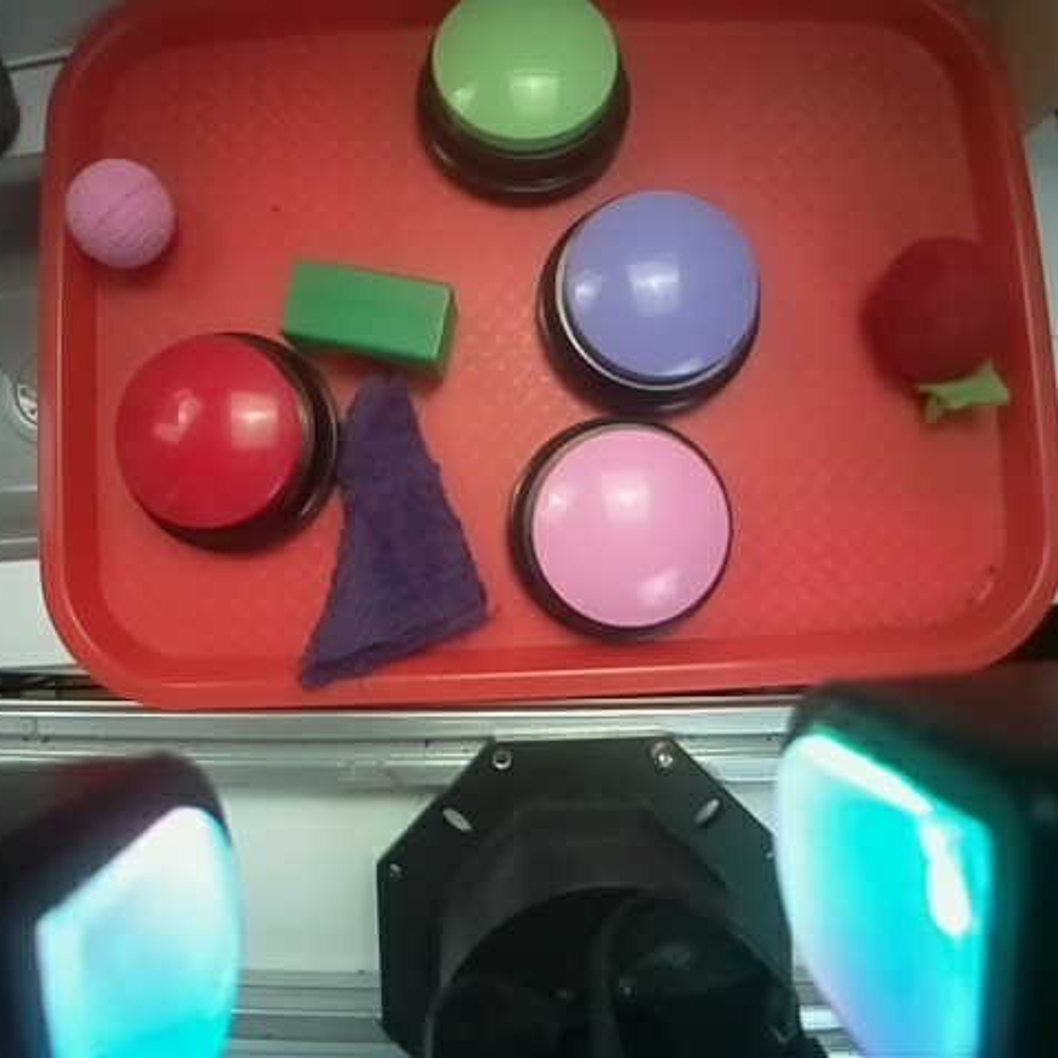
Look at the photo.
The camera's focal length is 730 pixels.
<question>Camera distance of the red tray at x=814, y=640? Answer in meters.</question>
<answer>0.286 meters.</answer>
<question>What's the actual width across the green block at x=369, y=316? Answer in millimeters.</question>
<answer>31 millimeters.</answer>
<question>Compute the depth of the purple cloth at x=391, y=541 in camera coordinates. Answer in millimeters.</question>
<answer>277 millimeters.</answer>
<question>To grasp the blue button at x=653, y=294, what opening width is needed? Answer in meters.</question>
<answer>0.076 meters.</answer>
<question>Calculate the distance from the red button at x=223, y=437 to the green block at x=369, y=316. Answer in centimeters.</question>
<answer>6.8 centimeters.</answer>
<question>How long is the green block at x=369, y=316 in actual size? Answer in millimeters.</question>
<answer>62 millimeters.</answer>
